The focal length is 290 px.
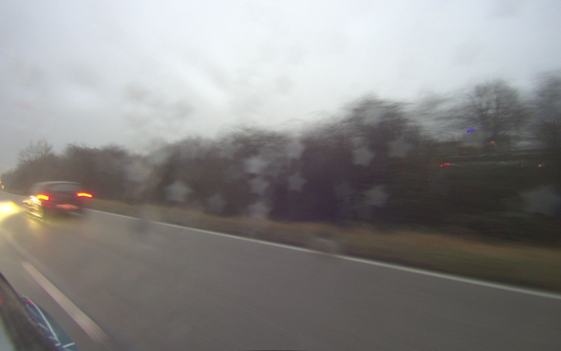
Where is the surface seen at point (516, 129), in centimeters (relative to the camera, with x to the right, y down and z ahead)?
(618, -113, 750)

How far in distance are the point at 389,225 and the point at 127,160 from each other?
23.2 metres

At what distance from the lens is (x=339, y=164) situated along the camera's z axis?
36.2 feet

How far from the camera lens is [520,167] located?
7.27m

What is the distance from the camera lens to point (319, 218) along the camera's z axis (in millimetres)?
11067

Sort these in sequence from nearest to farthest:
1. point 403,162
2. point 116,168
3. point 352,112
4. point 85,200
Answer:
point 403,162
point 85,200
point 352,112
point 116,168

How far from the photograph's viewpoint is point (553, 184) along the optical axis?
22.9 ft

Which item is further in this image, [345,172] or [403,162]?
[345,172]

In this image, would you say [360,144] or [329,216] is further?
[329,216]

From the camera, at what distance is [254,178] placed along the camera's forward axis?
13.9 meters

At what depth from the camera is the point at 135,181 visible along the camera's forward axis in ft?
77.1

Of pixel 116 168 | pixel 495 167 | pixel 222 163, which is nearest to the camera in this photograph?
pixel 495 167

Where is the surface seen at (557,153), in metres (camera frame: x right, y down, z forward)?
(6.70, -0.50, 6.94)

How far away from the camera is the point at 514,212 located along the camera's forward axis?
23.3ft

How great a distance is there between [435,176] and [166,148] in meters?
19.8

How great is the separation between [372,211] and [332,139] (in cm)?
463

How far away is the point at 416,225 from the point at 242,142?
34.6 feet

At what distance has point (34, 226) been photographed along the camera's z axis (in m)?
9.11

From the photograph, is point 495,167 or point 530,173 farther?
point 495,167

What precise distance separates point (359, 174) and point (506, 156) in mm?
3893

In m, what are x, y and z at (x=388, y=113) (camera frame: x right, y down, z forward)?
(5.38, -2.85, 13.98)

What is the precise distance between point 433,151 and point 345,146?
3221mm

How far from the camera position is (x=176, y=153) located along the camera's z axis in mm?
19513
